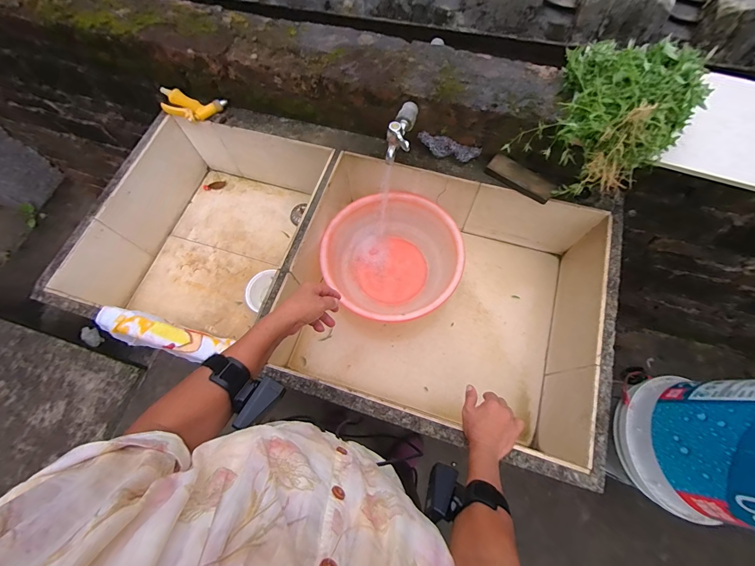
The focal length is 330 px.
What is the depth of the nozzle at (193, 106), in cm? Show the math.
Edges: (159, 89), (227, 104)
Real span ≈ 17.5 cm
Span in the image = √((227 - 159)² + (104 - 89)²) = 70 px
Depth = focal length · real span / span in the image = 330 · 17.5 / 70 = 82.5 cm
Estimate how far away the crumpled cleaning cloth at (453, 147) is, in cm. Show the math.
Edges: (417, 138), (481, 153)
Real span ≈ 14.6 cm
Span in the image = √((481 - 417)² + (153 - 138)²) = 66 px
Depth = focal length · real span / span in the image = 330 · 14.6 / 66 = 73.0 cm
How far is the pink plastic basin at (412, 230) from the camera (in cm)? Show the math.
Edges: (319, 256), (465, 256)
Real span ≈ 35.9 cm
Span in the image = 465 - 319 = 146 px
Depth = focal length · real span / span in the image = 330 · 35.9 / 146 = 81.1 cm
